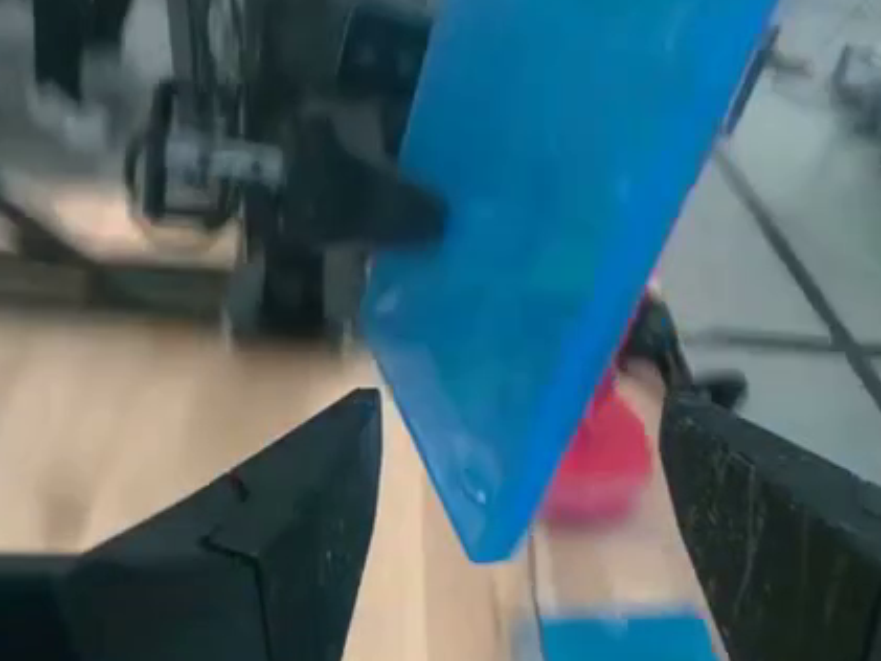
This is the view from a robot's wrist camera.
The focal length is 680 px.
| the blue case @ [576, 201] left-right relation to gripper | right |
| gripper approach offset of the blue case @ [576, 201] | 2.7 in |
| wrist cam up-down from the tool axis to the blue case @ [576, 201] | 1.0 in up |
